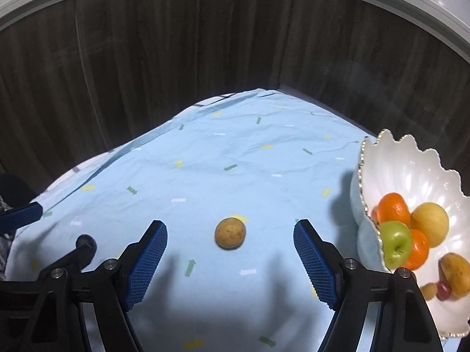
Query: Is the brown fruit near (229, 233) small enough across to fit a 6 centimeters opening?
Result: yes
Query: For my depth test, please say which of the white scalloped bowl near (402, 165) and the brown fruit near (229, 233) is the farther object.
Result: the white scalloped bowl
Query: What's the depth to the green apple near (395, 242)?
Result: 4.9 inches
